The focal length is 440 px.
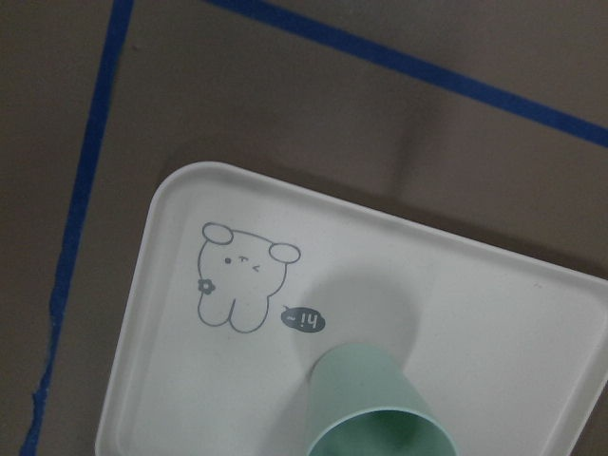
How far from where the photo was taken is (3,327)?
0.27 meters

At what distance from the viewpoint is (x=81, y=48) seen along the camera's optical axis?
23.5 centimetres

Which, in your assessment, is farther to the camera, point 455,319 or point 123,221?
point 455,319

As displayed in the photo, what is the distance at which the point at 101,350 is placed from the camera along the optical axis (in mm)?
276

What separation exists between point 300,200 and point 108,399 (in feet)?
0.57

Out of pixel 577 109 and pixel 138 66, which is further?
pixel 577 109

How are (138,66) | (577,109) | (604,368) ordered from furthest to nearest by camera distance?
(604,368) > (577,109) > (138,66)

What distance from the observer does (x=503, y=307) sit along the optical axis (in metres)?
0.28

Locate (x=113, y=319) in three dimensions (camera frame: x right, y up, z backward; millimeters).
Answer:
(-118, -58, -272)

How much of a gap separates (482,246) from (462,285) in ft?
0.09

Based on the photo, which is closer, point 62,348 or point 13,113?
point 13,113

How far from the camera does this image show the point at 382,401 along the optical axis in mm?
213

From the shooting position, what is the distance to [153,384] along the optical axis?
280 mm

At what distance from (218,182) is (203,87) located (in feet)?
0.17

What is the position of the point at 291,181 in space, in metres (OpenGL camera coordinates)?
(-0.008, 0.026, -0.260)

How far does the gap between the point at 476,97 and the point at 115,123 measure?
8.15 inches

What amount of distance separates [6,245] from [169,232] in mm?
97

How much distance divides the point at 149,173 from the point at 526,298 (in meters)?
0.25

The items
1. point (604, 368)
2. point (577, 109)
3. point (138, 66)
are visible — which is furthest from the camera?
point (604, 368)

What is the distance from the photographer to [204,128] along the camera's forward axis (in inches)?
9.82

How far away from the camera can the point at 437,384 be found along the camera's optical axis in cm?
29.4

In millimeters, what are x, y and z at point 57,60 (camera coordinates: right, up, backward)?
(-133, 90, -236)

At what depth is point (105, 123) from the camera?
0.806 feet
